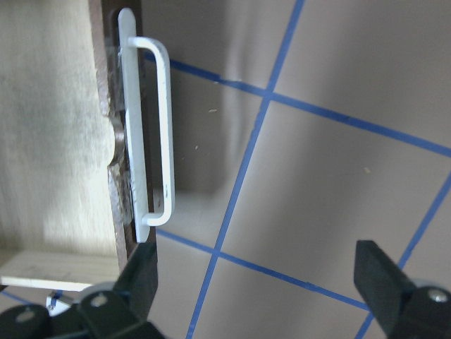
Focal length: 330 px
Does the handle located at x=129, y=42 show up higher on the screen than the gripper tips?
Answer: yep
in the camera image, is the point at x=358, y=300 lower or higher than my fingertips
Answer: lower
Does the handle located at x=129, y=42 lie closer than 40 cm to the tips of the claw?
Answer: yep
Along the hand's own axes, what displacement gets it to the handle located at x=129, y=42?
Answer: left 9.5 cm / up 11.5 cm / forward 12.5 cm
